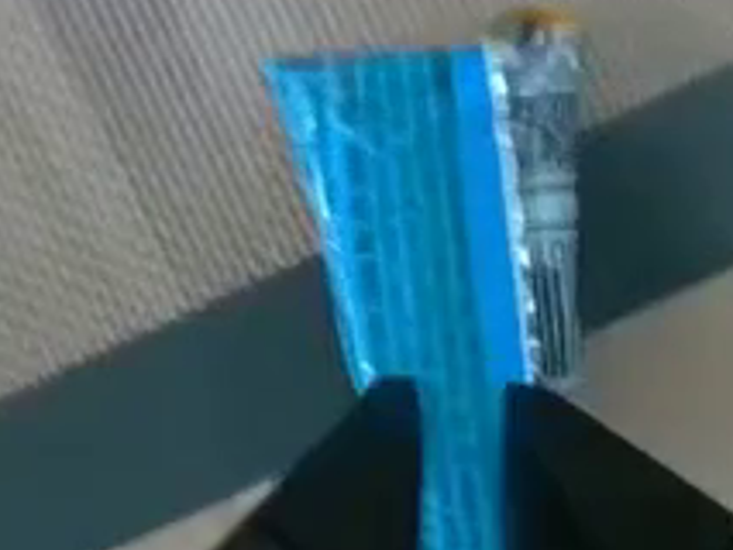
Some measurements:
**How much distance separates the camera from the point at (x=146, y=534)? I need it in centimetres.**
About 16.5 centimetres from the camera.

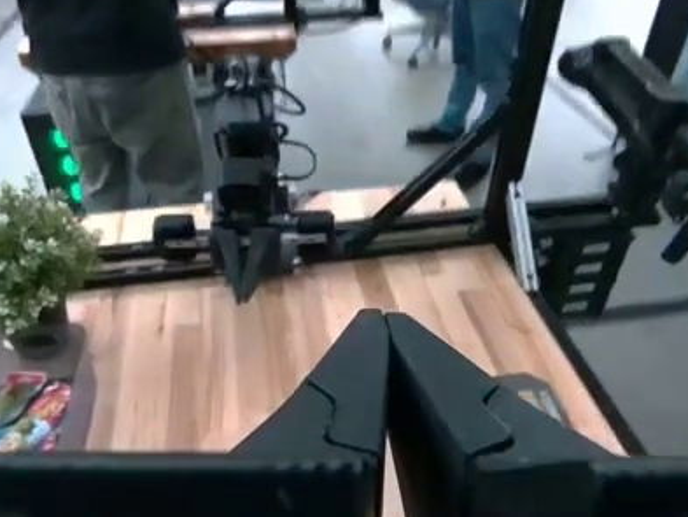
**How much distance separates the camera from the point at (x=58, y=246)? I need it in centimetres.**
About 61.6 centimetres from the camera.

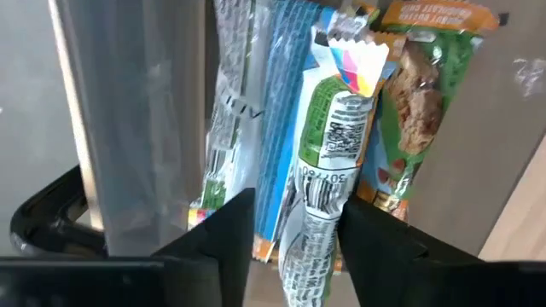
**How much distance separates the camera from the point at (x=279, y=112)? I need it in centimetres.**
About 9.7 centimetres from the camera.

